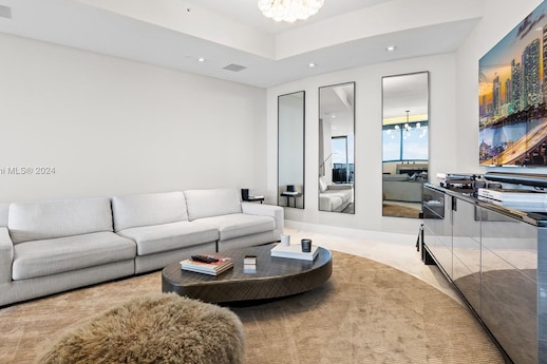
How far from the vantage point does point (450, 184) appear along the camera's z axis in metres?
3.24

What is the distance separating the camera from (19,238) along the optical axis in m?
3.15

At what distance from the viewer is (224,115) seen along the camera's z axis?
566 cm

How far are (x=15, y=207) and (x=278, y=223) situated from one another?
3.18 meters

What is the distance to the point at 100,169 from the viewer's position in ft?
13.9

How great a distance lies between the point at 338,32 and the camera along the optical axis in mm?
4165

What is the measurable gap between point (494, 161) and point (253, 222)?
2798 mm

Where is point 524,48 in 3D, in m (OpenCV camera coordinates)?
(1.85, -1.00, 2.46)

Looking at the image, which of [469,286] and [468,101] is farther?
[468,101]

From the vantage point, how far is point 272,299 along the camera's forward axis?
2.85 meters

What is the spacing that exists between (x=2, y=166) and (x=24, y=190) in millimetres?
348

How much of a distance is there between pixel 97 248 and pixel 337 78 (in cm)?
435

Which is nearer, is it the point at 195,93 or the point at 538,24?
the point at 538,24

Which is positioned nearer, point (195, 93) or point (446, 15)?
point (446, 15)

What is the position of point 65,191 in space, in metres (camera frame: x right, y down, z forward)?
(-2.62, 0.12, 3.95)

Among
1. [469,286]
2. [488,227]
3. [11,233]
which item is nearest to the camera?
[488,227]

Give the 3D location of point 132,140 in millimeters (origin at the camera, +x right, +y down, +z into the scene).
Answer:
(-2023, -592, 4518)

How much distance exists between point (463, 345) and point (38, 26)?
15.8ft

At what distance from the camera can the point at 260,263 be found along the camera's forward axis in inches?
114

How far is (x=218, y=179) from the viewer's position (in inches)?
220

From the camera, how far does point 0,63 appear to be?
3.43m

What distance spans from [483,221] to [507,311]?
1.83 feet

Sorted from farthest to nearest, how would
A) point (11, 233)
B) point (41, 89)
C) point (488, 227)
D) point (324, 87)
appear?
point (324, 87) → point (41, 89) → point (11, 233) → point (488, 227)
